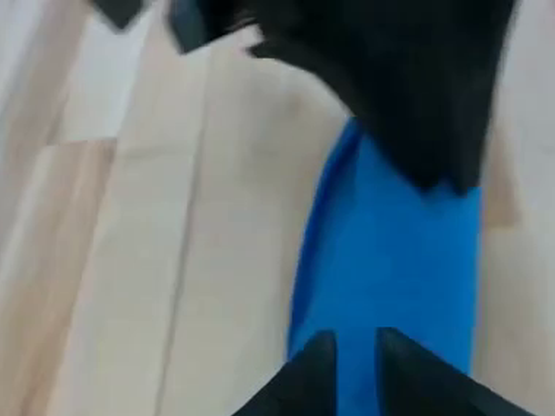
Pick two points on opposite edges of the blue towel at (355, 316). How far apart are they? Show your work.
Real size ≈ 6.0 cm
Endpoints: (292, 309), (472, 329)
Size in the image = √((472 - 292)² + (329 - 309)²) = 181 px
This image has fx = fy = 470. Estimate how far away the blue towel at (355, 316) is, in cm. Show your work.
Depth = focal length × real size / size in the image = 470 × 6.0 / 181 = 15.6 cm
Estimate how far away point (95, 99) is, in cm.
25.1
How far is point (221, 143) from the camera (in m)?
0.218
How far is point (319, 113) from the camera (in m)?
0.215
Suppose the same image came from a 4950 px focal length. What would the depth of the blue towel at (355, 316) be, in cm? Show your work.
Depth = focal length × real size / size in the image = 4950 × 6.0 / 181 = 164.1 cm
